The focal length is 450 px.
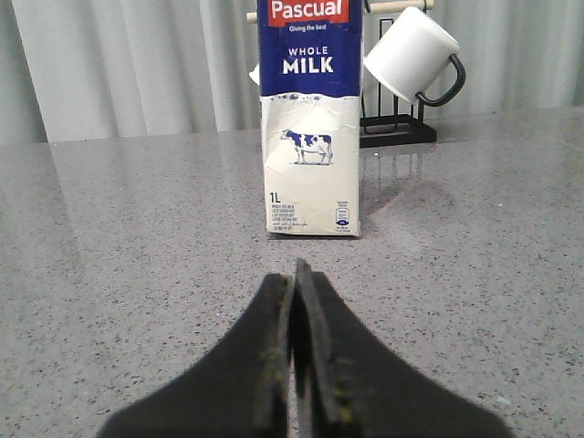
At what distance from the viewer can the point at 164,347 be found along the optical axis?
0.251 meters

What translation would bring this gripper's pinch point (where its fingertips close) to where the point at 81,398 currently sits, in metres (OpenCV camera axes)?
(-0.102, 0.063, 0.104)

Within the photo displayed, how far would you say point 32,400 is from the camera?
0.221 meters

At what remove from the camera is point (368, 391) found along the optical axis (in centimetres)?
6.1

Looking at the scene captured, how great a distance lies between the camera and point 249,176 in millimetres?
528

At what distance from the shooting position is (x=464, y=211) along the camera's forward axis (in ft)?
1.286

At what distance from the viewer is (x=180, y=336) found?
0.849 ft

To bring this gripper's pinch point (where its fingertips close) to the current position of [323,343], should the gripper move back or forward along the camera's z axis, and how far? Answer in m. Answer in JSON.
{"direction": "back", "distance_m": 0.038}

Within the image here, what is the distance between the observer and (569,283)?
0.280 m

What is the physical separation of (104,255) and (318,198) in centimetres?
17.8

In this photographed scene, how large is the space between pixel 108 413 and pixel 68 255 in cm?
19.1

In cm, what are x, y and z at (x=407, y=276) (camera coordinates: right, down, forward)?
(7.7, 5.0, 30.1)

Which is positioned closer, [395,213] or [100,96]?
[395,213]

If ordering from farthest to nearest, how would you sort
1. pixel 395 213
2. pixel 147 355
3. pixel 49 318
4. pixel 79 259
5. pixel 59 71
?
pixel 59 71
pixel 395 213
pixel 79 259
pixel 49 318
pixel 147 355

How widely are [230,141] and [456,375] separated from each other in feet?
1.768

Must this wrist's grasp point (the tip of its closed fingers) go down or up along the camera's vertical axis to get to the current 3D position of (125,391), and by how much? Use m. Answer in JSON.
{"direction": "down", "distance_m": 0.060}

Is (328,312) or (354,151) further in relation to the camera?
(354,151)

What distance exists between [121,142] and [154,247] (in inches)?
16.62

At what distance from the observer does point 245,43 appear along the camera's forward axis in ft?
2.404

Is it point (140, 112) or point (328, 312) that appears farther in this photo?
point (140, 112)

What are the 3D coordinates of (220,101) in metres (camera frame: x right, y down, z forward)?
(-0.121, -0.166, 0.754)

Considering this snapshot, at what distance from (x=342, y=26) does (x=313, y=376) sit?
0.873ft

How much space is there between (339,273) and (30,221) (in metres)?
0.321

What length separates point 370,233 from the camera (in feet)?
1.194

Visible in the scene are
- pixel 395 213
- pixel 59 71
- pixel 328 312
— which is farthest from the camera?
pixel 59 71

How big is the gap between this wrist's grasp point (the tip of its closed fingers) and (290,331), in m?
0.017

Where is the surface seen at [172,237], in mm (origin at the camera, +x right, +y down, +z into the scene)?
(-103, 32, 385)
